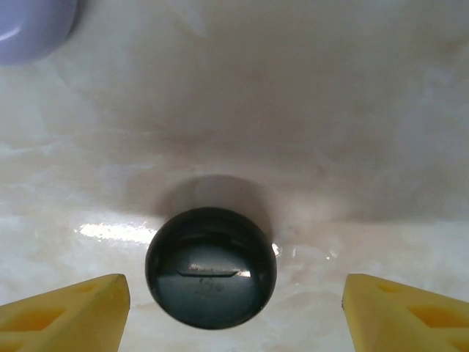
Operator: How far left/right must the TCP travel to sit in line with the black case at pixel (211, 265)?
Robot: left 0.3 in
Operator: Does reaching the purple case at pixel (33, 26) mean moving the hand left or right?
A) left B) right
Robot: A)
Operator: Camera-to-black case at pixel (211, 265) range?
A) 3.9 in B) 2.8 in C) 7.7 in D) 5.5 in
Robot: A)
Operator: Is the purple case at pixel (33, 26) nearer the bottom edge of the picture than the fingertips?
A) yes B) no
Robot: B)
